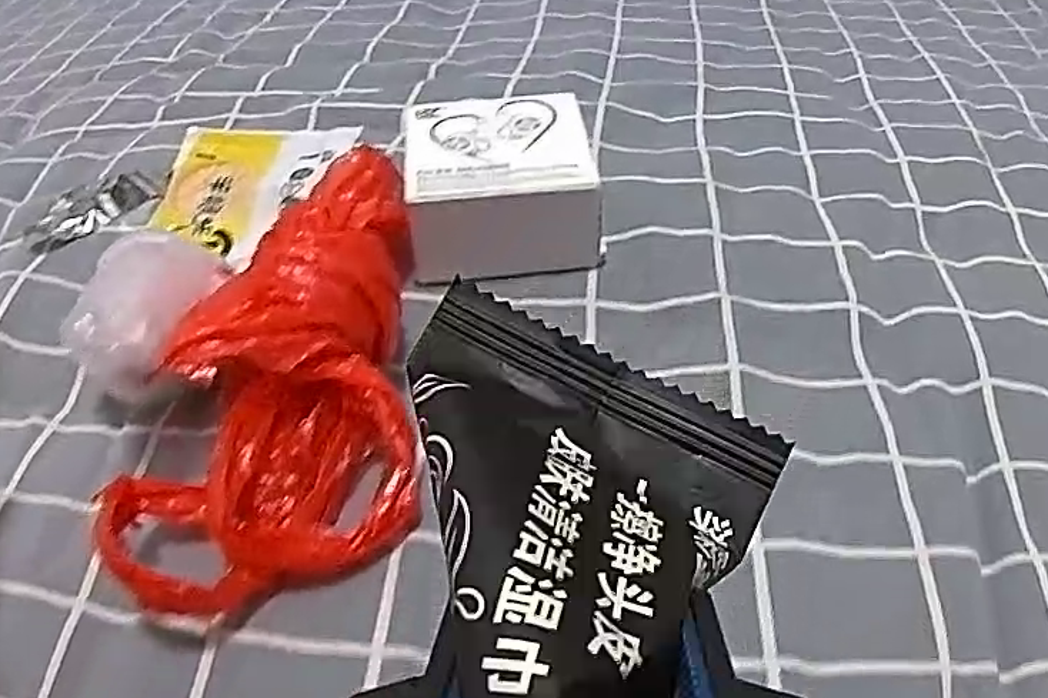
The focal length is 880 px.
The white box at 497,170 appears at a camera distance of thirty-one centimetres.
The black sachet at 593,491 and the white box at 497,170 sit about twenty-two centimetres from each other.
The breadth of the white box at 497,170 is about seven centimetres.
